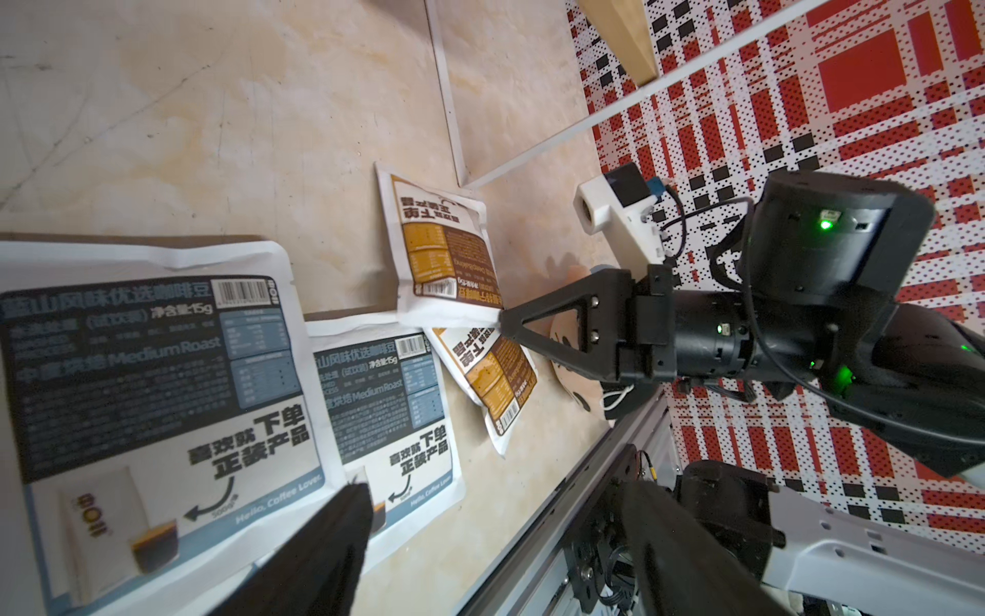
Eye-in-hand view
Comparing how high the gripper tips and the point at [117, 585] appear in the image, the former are higher.
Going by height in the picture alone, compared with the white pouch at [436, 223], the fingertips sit lower.
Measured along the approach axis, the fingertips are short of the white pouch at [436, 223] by 18 centimeters.
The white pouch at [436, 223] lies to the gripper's left.
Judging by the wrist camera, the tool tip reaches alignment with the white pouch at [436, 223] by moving up.
